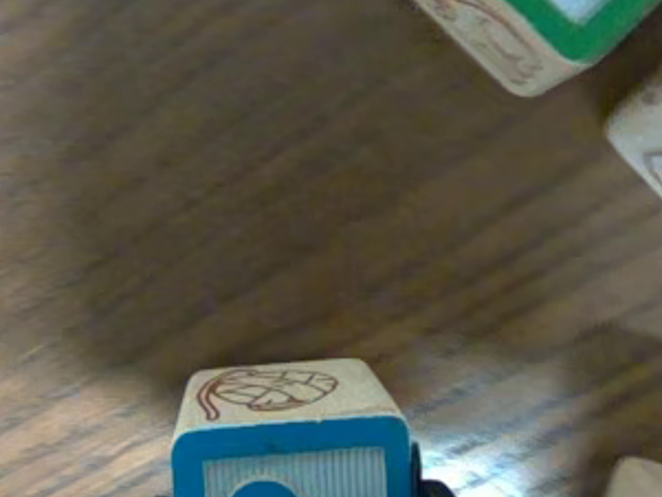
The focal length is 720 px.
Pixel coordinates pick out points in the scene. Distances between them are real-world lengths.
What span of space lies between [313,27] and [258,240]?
35mm

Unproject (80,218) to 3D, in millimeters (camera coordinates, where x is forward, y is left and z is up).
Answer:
(118, 42, 5)

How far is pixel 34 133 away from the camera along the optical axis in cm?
11.7

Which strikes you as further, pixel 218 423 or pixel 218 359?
pixel 218 359

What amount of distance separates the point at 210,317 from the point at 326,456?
41 mm

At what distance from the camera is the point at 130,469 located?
0.121m

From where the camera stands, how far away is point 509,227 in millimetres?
116

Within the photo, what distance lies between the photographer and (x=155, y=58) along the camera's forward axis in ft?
0.379

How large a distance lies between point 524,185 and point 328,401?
0.048m

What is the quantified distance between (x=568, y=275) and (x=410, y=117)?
0.117 feet

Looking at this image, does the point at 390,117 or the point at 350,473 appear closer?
the point at 350,473

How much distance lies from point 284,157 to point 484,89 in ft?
0.108

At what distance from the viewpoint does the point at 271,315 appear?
0.389ft

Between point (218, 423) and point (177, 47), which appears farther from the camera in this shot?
point (177, 47)

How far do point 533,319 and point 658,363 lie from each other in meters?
0.021

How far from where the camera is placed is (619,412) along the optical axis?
0.385 ft

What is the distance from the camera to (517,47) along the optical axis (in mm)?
93

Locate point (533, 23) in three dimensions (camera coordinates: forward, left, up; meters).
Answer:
(0.084, -0.023, 0.025)

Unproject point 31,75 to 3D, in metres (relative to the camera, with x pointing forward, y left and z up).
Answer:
(0.116, 0.049, 0.028)

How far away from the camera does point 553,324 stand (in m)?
0.117

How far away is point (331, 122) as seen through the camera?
0.379 ft
